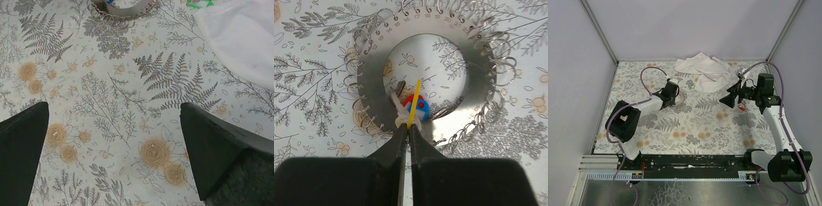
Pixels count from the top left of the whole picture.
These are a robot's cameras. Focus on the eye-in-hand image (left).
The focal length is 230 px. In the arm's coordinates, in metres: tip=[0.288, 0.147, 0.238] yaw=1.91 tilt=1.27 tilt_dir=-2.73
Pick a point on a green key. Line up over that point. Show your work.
Green key: pixel (197, 3)
Going straight down, the gripper lands at: (150, 147)
Offset right in the picture ~ 0.101 m
Offset up in the picture ~ 0.252 m
Picture right, in the arm's axes = (cos(yaw), sin(yaw)) = (cos(1.91), sin(1.91)) = (-0.333, 0.943)
Picture up, in the arm's axes = (-sin(yaw), cos(yaw)) = (-0.943, -0.333)
Move = offset right * picture right + offset up * picture up = 0.101 * (-0.333, 0.943) + 0.252 * (-0.943, -0.333) = (-0.271, 0.011) m
Target = tip + move = (0.288, 0.147) + (-0.271, 0.011) = (0.017, 0.158) m
Length of the move = sqrt((-0.271)**2 + 0.011**2) = 0.271 m
Lined up already (within 0.02 m)? 0.271 >= 0.02, so no
